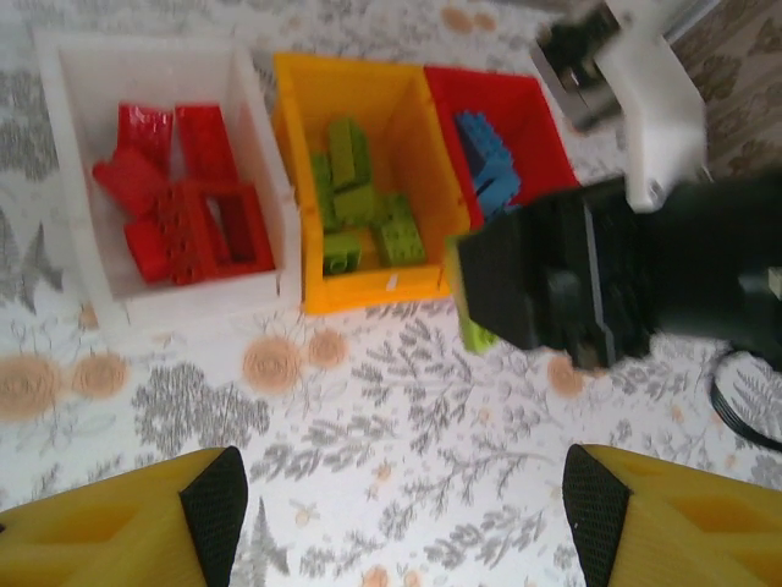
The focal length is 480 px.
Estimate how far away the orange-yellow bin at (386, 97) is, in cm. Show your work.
Real span ≈ 18.2 cm
Opposite edges: (352, 60), (393, 301)
Span in the image = √((393 - 352)² + (301 - 60)²) = 244 px
Distance from the camera = focal length × real span / span in the image = 480 × 18.2 / 244 = 35.8 cm
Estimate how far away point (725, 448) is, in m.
0.48
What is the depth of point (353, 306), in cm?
34.3
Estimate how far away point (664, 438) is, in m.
0.45
